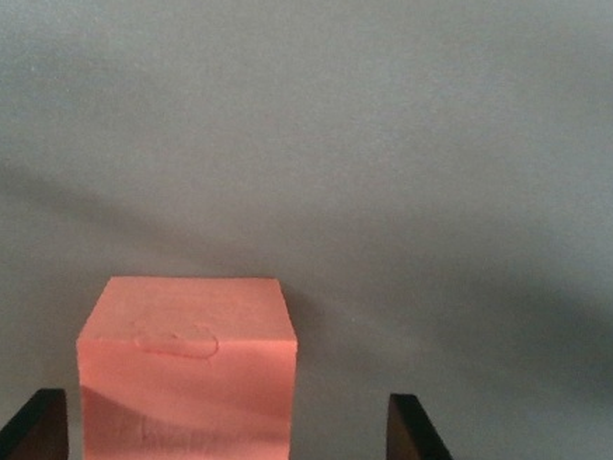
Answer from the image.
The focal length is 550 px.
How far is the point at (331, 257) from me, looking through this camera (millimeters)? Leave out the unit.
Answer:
203
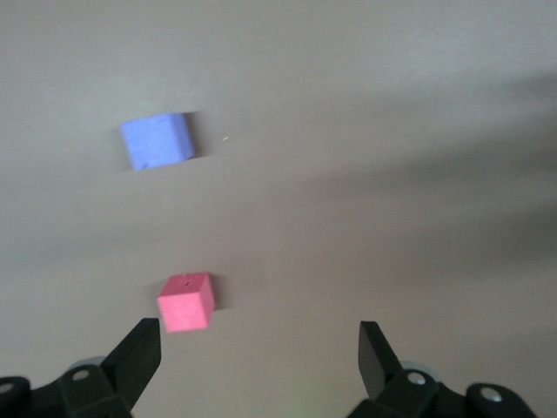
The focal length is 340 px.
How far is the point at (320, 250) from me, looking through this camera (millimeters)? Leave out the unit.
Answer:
515
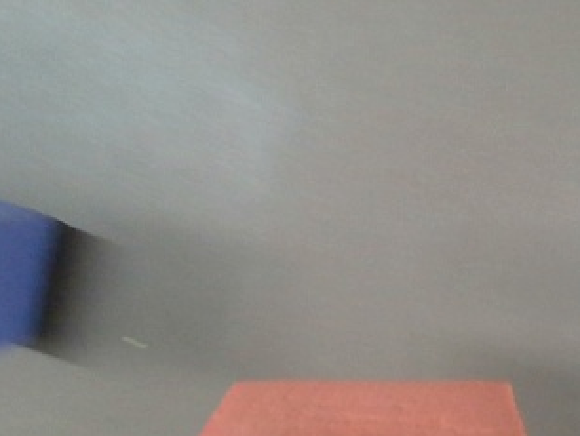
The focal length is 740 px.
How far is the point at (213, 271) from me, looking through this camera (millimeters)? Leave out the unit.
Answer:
343
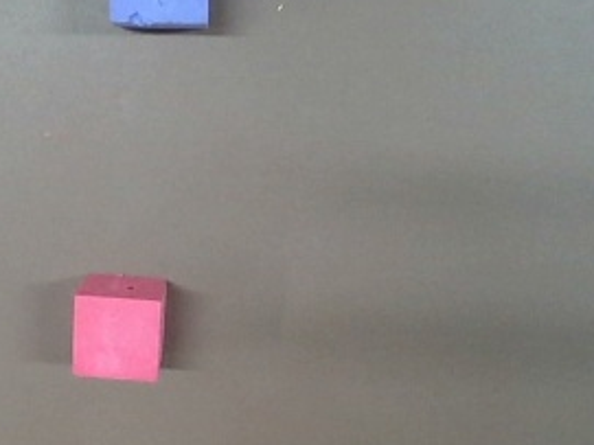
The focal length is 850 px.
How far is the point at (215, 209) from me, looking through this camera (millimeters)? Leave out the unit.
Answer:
621
